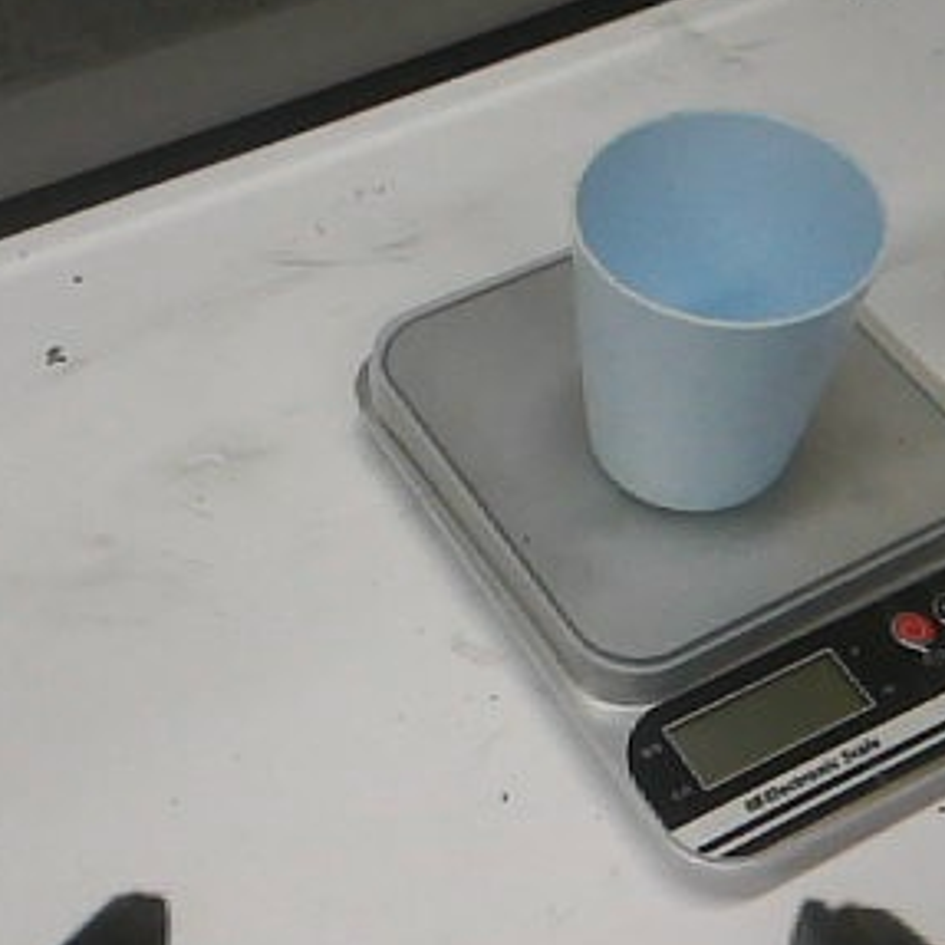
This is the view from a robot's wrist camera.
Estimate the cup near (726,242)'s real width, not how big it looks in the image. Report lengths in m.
Somewhere near 0.065 m.
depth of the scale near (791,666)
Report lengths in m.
Roughly 0.429 m.
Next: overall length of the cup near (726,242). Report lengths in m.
It's about 0.099 m long.
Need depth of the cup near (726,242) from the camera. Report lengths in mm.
The depth is 423 mm.
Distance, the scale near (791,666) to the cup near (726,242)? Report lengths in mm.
Somewhere around 113 mm.
